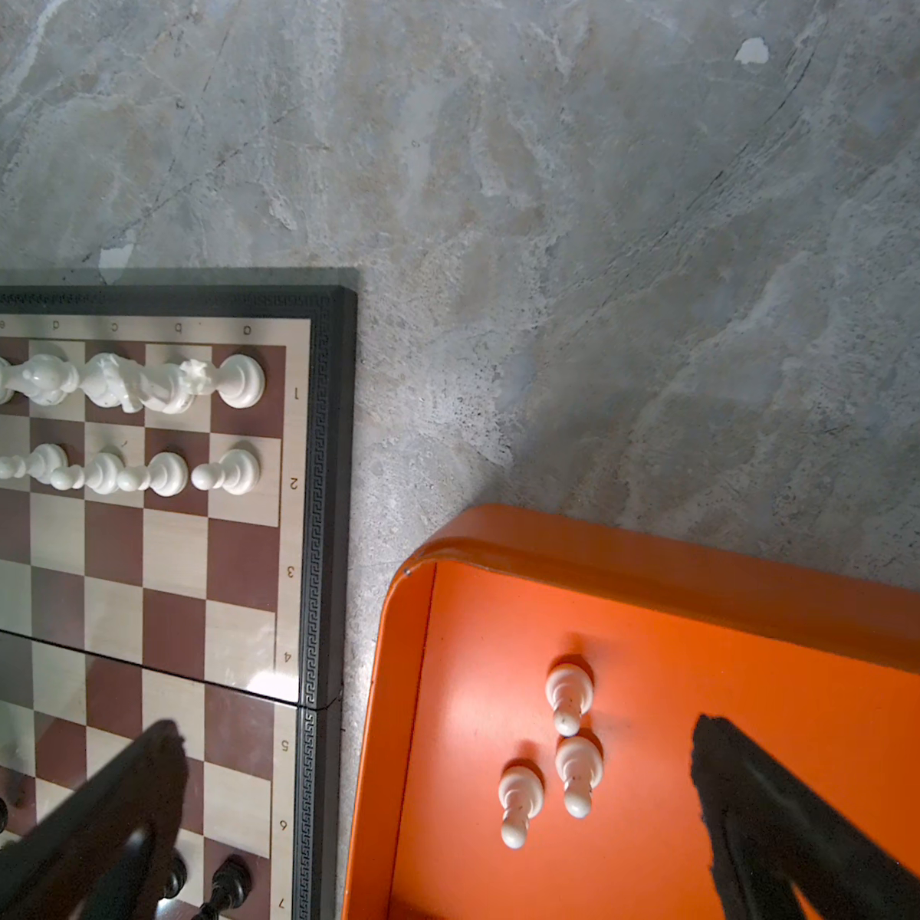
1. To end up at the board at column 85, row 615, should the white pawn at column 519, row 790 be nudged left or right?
left
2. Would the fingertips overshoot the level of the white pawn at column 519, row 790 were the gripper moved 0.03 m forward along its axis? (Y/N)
N
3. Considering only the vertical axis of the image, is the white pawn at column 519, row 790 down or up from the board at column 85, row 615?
down
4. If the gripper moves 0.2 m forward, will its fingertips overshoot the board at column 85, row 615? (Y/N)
Y
